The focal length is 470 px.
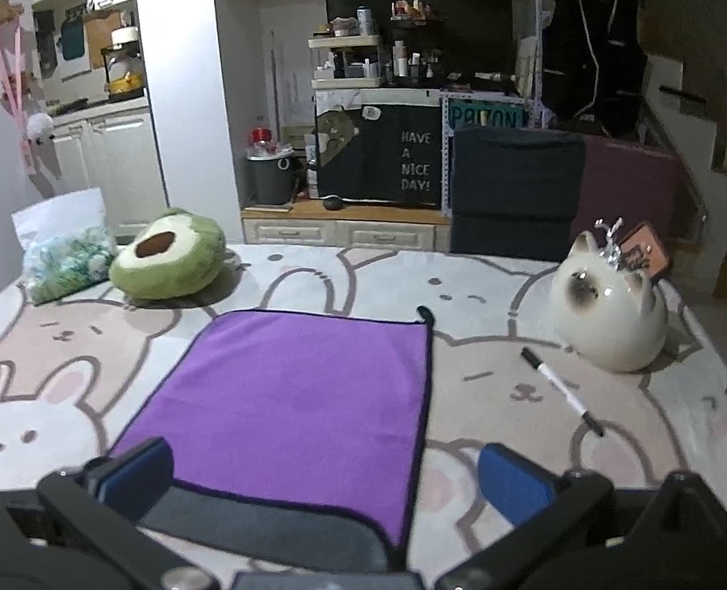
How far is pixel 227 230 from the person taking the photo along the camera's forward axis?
250.3 cm

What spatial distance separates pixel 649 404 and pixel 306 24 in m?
2.523

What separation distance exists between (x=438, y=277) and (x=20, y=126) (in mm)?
1179

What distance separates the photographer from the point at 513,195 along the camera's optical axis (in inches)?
51.25

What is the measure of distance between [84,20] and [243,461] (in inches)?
129.66

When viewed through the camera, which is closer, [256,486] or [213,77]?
[256,486]

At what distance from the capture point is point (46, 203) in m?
0.685

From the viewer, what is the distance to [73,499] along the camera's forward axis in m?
0.068

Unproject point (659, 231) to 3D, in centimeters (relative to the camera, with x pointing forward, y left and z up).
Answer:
(186.9, -136.9, 31.9)

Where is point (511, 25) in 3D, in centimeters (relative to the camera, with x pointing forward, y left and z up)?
(209.9, -78.6, 141.0)

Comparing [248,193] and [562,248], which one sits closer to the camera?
[562,248]

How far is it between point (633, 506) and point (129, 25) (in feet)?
10.257

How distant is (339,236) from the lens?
7.900ft

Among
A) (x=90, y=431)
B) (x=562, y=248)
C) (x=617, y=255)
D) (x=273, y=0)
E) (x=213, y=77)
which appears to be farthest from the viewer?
(x=273, y=0)

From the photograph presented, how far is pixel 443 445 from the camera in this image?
42.9 cm

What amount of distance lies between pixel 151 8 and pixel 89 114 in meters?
0.752

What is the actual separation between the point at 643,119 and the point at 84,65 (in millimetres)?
3309

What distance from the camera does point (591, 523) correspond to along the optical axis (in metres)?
0.072

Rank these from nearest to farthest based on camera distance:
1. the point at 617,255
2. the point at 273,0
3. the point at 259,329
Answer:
the point at 617,255, the point at 259,329, the point at 273,0

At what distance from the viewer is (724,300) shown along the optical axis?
2.111 m

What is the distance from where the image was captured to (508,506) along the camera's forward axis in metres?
0.112

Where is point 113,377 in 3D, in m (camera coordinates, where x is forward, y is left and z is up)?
(0.520, 0.307, -0.097)

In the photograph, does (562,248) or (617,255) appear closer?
(617,255)
